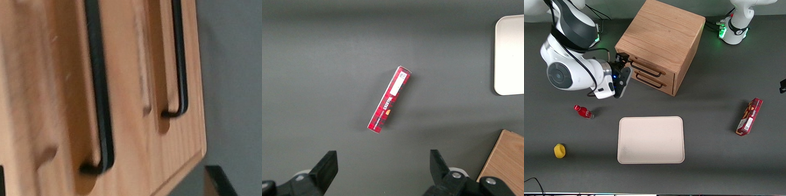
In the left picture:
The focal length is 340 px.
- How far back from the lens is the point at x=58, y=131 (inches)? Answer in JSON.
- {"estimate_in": 10.5}
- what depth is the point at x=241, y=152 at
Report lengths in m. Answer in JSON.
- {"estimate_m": 0.507}
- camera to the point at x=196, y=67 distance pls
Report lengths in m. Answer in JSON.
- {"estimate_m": 0.497}
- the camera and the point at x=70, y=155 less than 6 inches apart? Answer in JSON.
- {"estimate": false}
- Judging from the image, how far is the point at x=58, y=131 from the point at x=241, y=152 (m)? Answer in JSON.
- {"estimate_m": 0.327}
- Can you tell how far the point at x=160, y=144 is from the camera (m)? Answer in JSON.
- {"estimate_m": 0.416}
